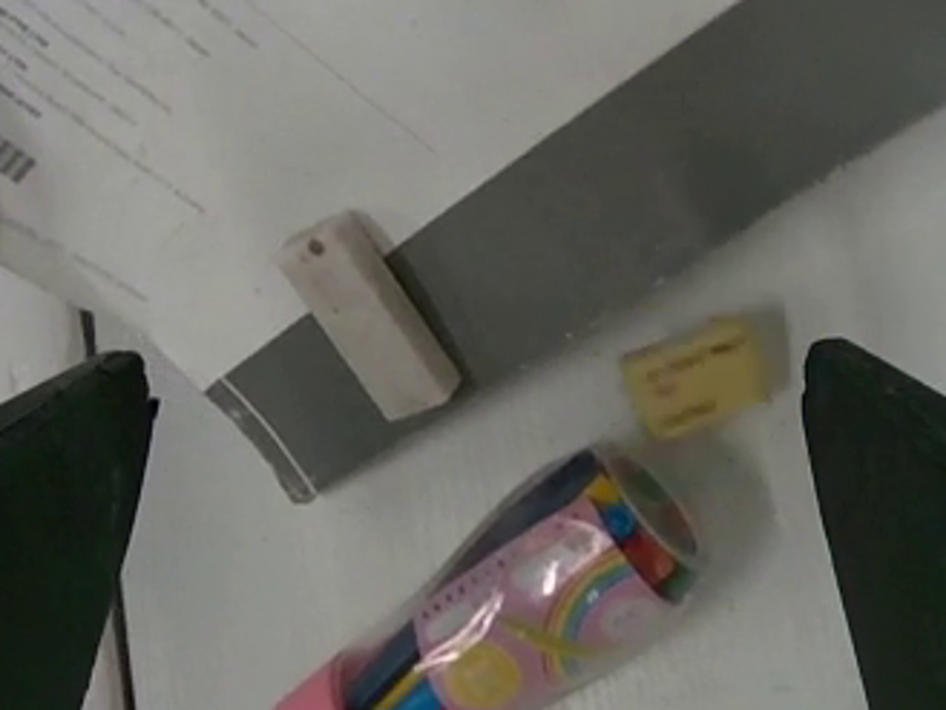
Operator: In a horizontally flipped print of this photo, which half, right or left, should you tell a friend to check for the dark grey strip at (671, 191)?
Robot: left
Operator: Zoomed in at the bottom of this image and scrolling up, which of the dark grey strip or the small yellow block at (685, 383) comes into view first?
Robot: the small yellow block
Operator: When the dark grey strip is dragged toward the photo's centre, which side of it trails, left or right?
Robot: right
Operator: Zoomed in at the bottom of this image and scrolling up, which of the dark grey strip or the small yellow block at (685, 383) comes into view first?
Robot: the small yellow block
